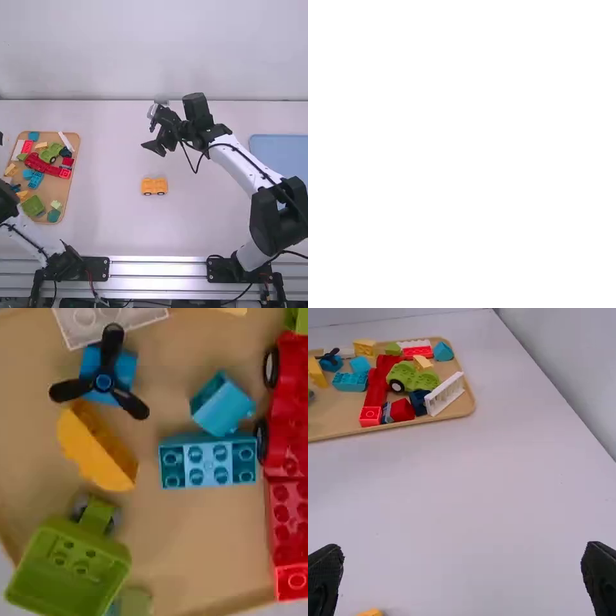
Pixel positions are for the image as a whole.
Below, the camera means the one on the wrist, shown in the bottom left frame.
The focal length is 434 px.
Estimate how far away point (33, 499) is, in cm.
30.6
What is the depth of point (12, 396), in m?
0.283
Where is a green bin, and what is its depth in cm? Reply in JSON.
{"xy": [69, 571], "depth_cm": 30.1}
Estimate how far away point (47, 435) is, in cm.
29.2
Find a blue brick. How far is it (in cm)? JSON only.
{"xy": [207, 461], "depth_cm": 28.3}
